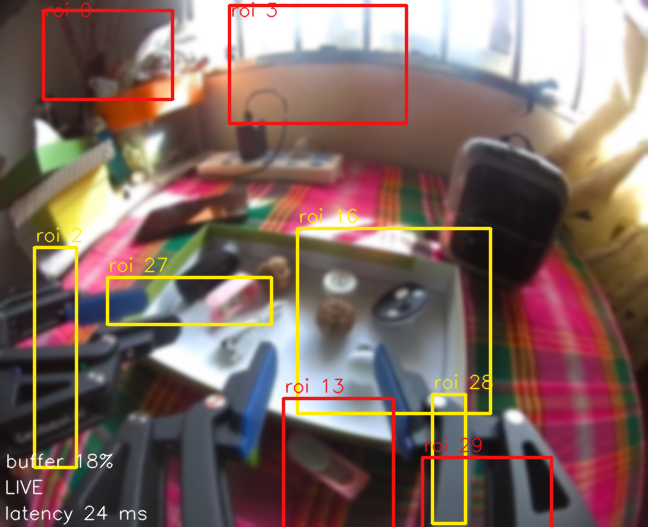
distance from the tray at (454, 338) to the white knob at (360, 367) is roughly 7.2 cm
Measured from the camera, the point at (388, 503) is 10.6 cm away.
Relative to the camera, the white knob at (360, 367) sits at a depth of 15.7 cm.
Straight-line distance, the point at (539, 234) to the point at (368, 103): 38.3 cm.
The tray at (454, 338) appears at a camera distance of 17.0 cm.
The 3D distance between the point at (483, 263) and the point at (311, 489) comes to 23.4 cm.
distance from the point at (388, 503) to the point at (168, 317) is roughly 16.3 cm
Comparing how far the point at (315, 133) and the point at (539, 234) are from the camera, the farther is the point at (315, 133).
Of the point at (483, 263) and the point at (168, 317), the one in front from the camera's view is the point at (168, 317).
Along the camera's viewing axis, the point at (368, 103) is 43.4 cm out.
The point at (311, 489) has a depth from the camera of 11.5 cm.
